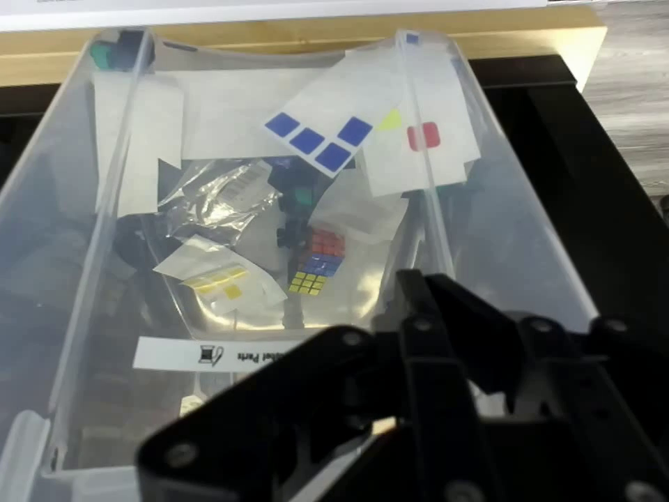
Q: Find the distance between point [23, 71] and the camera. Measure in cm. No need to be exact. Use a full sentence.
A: Along the camera's viewing axis, point [23, 71] is 38 cm out.
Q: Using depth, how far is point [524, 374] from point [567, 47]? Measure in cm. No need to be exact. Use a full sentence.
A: distance from point [524, 374] to point [567, 47] is roughly 37 cm
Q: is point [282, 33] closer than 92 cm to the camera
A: Yes
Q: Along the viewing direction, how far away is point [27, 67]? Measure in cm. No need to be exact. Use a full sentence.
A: The estimated depth of point [27, 67] from the camera is 38 cm.
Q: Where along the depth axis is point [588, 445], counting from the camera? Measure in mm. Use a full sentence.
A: From the lens, point [588, 445] is about 79 mm away.
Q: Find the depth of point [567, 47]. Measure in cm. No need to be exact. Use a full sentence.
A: The distance between the lens and point [567, 47] is 39 cm.
